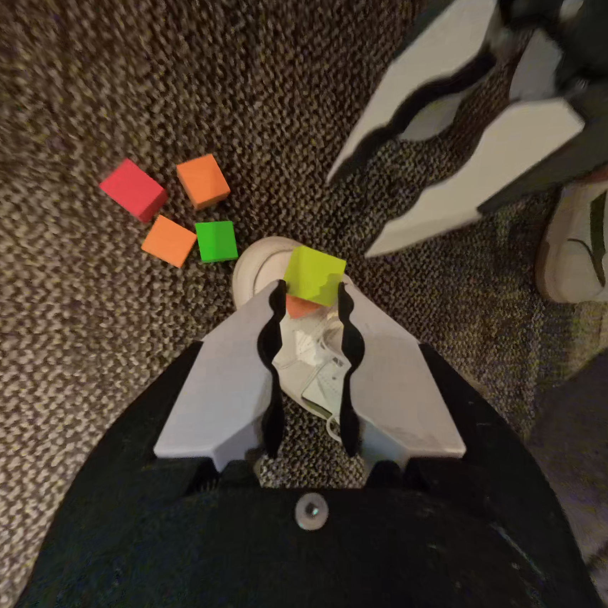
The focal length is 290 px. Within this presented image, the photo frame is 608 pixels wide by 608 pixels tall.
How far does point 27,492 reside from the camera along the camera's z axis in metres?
0.200

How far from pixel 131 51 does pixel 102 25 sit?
0.019 meters

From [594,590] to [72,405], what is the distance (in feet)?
0.872

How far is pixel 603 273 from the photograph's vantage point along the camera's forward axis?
0.291 meters

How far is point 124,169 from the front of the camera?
186 millimetres

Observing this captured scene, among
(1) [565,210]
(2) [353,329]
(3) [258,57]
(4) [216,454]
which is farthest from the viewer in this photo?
(1) [565,210]

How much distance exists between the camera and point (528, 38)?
0.447ft

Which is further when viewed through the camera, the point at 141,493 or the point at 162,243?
the point at 162,243

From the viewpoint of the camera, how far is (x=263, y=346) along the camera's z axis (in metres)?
0.096

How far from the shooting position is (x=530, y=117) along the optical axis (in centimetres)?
10.8

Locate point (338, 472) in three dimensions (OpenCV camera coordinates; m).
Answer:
(0.037, 0.170, 0.279)

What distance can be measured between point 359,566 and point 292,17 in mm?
333

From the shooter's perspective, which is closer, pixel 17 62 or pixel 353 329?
pixel 353 329

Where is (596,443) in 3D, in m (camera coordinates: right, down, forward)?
(0.071, 0.034, 0.064)

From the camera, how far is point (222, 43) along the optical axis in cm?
22.4

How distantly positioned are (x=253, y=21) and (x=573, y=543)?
326mm

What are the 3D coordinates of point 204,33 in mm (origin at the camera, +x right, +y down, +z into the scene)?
(-70, -194, 220)

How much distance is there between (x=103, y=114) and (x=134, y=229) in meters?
0.075

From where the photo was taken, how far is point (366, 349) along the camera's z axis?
0.299 ft

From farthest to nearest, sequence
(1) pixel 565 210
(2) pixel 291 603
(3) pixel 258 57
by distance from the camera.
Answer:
(1) pixel 565 210, (3) pixel 258 57, (2) pixel 291 603

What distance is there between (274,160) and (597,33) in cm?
19.3

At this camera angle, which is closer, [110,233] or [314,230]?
[110,233]

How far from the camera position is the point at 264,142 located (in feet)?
0.781
